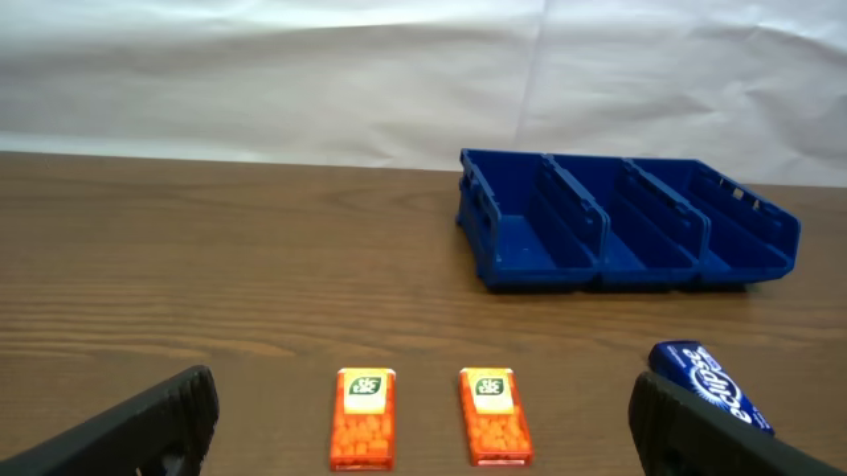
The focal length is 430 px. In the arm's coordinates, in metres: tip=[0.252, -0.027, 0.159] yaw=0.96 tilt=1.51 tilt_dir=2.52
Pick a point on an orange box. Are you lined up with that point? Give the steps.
Orange box: at (363, 422)
Where the gripper would land, going straight down: below the picture
Error right in the picture ≈ -0.022 m
Error up in the picture ≈ 0.101 m
Picture right, in the arm's axes = (cos(yaw), sin(yaw)) = (cos(0.96), sin(0.96)) = (0.574, 0.819)
Picture up, in the arm's axes = (-sin(yaw), cos(yaw)) = (-0.819, 0.574)
Move = error right × picture right + error up × picture up = -0.022 × (0.574, 0.819) + 0.101 × (-0.819, 0.574) = (-0.095, 0.040) m
Target = tip + move = (0.252, -0.027) + (-0.095, 0.040) = (0.157, 0.013) m
Length of the move = √((-0.095)² + 0.040²) = 0.103 m
Lined up (within 0.02 m)? 0.103 ≥ 0.02, so no
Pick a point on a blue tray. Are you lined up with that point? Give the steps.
Blue tray: at (575, 220)
Where the gripper would land, going straight down: below the picture
Error right in the picture ≈ 0.145 m
Error up in the picture ≈ 0.304 m
Picture right, in the arm's axes = (cos(yaw), sin(yaw)) = (cos(0.96), sin(0.96)) = (0.574, 0.819)
Picture up, in the arm's axes = (-sin(yaw), cos(yaw)) = (-0.819, 0.574)
Move = error right × picture right + error up × picture up = 0.145 × (0.574, 0.819) + 0.304 × (-0.819, 0.574) = (-0.166, 0.293) m
Target = tip + move = (0.252, -0.027) + (-0.166, 0.293) = (0.086, 0.266) m
Length of the move = √((-0.166)² + 0.293²) = 0.337 m
Lined up (within 0.02 m)? 0.337 ≥ 0.02, so no
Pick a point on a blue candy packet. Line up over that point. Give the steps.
Blue candy packet: at (680, 358)
Where the gripper would land, going straight down: below the picture
Error right in the picture ≈ 0.200 m
Error up in the picture ≈ 0.171 m
Picture right, in the arm's axes = (cos(yaw), sin(yaw)) = (cos(0.96), sin(0.96)) = (0.574, 0.819)
Picture up, in the arm's axes = (-sin(yaw), cos(yaw)) = (-0.819, 0.574)
Move = error right × picture right + error up × picture up = 0.200 × (0.574, 0.819) + 0.171 × (-0.819, 0.574) = (-0.025, 0.262) m
Target = tip + move = (0.252, -0.027) + (-0.025, 0.262) = (0.227, 0.235) m
Length of the move = √((-0.025)² + 0.262²) = 0.263 m
Lined up already (within 0.02 m)? 0.263 ≥ 0.02, so no
